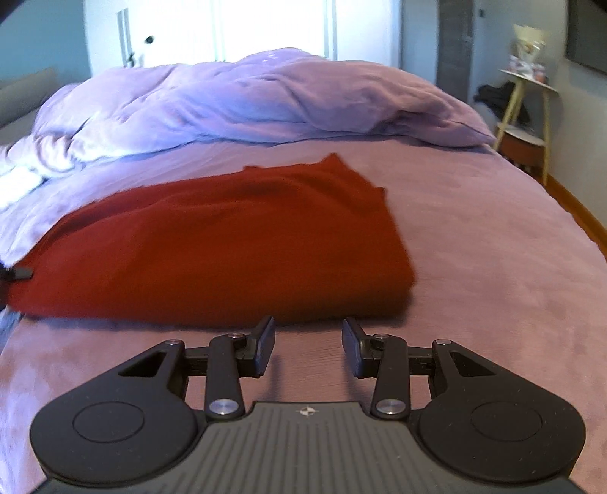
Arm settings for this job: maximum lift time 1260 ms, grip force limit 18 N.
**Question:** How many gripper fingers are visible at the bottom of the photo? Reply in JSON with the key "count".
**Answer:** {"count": 2}

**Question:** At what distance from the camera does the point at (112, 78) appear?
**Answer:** Around 27.9 inches.

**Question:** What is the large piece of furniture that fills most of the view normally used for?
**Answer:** Sleeping or resting on

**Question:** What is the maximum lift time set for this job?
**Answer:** 1260 ms

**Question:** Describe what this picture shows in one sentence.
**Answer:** A black two-fingered gripper faces a bed with a folded rust-red cloth lying on it, a bunched lilac duvet behind, and a small side table in the background.

